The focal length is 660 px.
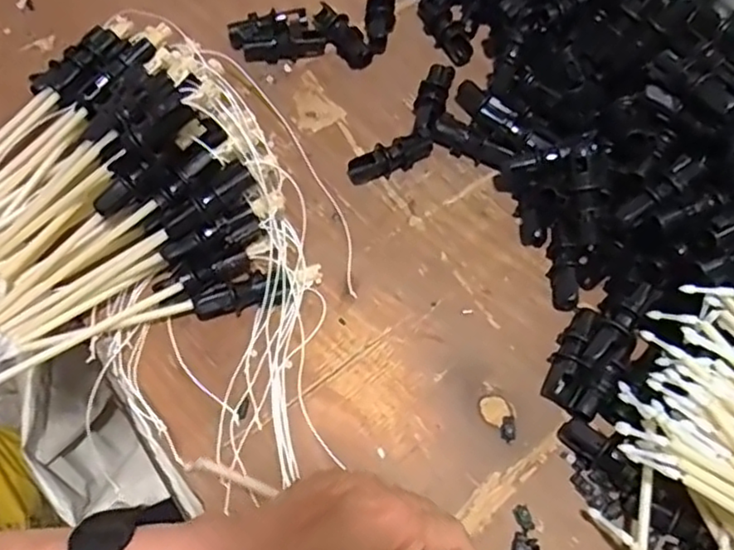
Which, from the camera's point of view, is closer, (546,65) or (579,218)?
(579,218)

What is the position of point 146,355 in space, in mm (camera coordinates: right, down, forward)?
(-148, 54, 441)

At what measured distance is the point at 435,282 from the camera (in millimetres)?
476

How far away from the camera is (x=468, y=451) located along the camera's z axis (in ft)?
1.394

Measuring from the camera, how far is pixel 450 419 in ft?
1.421

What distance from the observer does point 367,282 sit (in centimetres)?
47.2

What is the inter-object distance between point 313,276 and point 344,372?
0.071m

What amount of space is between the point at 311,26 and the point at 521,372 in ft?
1.104

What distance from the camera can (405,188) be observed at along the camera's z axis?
0.509m

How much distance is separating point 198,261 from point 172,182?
55 mm

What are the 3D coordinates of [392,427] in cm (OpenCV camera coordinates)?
(1.7, 10.0, 43.0)

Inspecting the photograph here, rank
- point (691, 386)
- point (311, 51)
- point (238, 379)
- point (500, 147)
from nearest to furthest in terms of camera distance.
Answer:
point (691, 386) < point (238, 379) < point (500, 147) < point (311, 51)

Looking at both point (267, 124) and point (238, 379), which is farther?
point (267, 124)

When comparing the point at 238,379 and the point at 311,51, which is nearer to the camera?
the point at 238,379

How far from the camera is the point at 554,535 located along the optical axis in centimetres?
40.4

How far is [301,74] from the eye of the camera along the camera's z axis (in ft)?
1.791

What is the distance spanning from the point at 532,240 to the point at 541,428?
5.38 inches

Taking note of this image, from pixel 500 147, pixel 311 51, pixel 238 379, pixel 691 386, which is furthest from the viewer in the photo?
pixel 311 51

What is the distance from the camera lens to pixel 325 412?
0.432m

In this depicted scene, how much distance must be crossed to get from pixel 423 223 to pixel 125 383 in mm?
238

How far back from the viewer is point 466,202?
0.503 meters

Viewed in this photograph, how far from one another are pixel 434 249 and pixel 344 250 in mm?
66

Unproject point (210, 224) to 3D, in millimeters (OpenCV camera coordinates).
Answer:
(-103, -34, 433)
